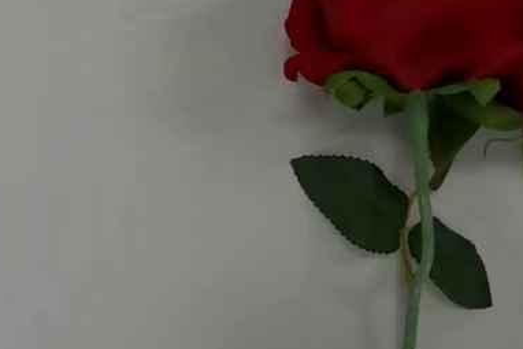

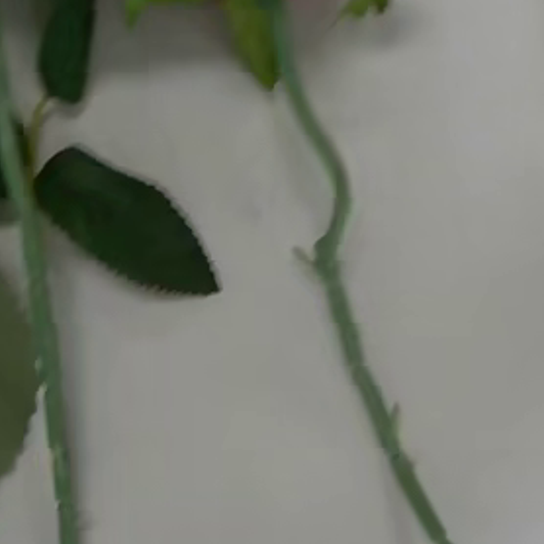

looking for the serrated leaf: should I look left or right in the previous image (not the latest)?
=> Right
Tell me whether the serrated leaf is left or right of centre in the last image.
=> Left
